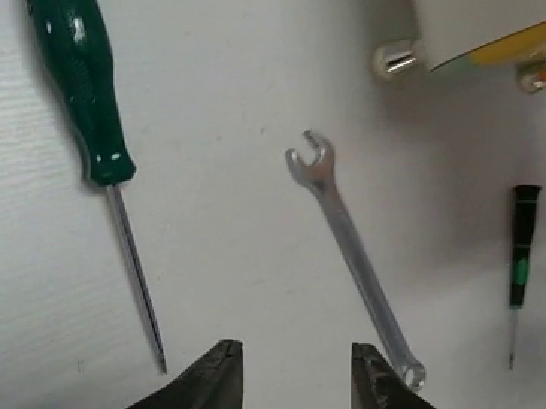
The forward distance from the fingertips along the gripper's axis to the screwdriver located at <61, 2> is 6.5 inches.
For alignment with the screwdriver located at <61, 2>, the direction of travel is left.
